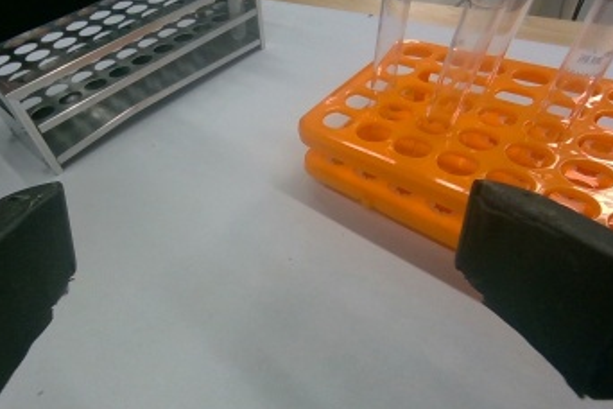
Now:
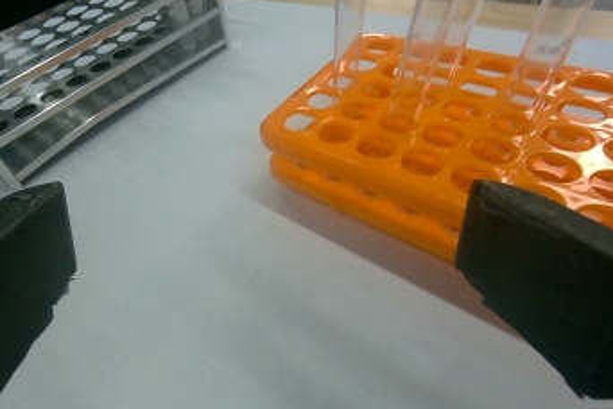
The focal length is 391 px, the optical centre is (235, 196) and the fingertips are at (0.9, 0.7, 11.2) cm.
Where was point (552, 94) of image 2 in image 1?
[589, 105]
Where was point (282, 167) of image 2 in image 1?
[316, 163]
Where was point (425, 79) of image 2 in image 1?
[464, 86]
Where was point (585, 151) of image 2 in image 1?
out of view
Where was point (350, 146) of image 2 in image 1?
[386, 145]
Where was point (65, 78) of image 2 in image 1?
[107, 68]
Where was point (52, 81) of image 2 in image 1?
[94, 71]
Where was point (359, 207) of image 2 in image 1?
[392, 204]
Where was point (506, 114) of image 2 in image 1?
[542, 122]
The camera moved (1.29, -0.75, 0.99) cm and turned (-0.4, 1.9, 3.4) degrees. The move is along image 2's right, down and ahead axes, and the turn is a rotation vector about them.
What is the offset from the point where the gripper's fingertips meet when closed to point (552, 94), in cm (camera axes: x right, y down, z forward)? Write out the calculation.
In image 1: (589, 105)
Lens distortion: small
Without the rotation = (589, 105) rotated by (0.4, -1.9, -3.4) degrees = (561, 85)
Disparity in x = 561 - 552 = 9 px, too small to triangulate
Depth by eye: about 19.4 cm
Right of the camera: about 15.9 cm
Down from the camera: about -5.2 cm
Offset = (right, down, depth) - fingertips = (15.9, -5.2, 19.4) - (0.9, 0.7, 11.2) = (15.0, -5.9, 8.2) cm
Between the fingers? no
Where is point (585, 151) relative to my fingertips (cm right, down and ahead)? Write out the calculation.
In image 1: out of view, so can't triangulate
Depth by eye: about 16.5 cm
Right of the camera = (x - centre x) * depth / focal length = (585 - 235) * 16.5 / 391 = 14.8 cm
Down from the camera = (y - centre y) * depth / focal length = (151 - 196) * 16.5 / 391 = -1.9 cm
Offset = (right, down, depth) - fingertips = (14.8, -1.9, 16.5) - (0.9, 0.7, 11.2) = (13.9, -2.6, 5.3) cm
Between the fingers? no
